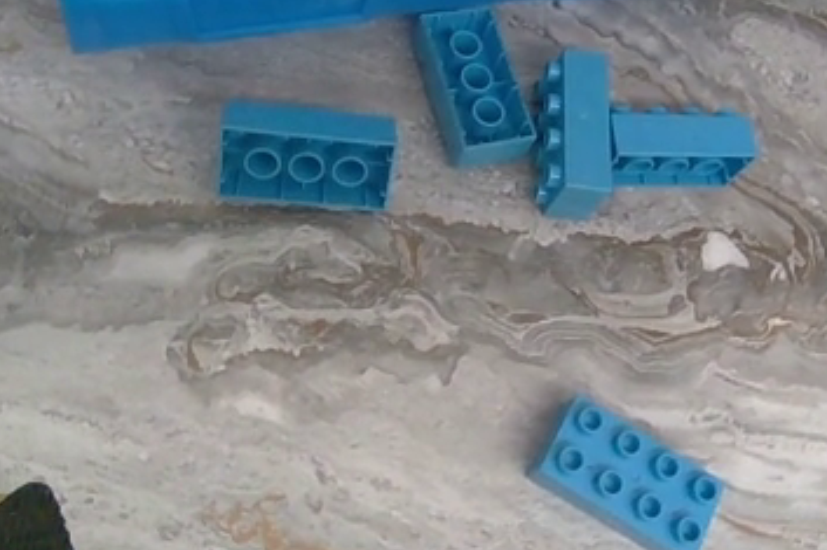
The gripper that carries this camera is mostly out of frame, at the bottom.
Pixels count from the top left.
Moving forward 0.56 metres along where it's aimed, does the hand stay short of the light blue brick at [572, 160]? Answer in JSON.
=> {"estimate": false}
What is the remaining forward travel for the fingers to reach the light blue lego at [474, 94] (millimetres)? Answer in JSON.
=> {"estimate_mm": 285}
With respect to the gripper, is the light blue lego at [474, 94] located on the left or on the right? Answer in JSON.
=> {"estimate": "left"}
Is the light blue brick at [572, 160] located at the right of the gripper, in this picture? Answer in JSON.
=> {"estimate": true}
